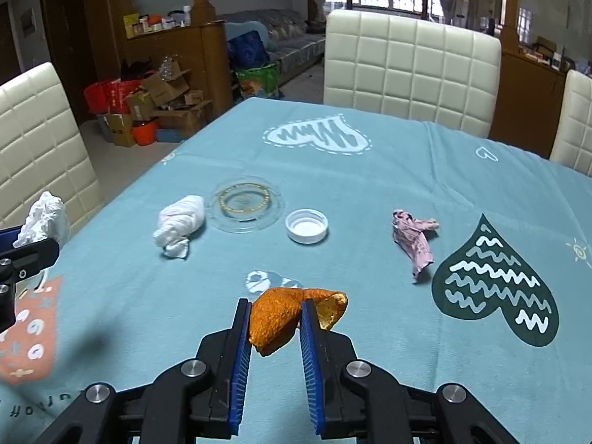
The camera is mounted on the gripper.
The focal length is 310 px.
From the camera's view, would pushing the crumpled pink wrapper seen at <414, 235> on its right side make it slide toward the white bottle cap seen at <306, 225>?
yes

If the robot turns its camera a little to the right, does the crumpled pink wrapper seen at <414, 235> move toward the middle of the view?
yes

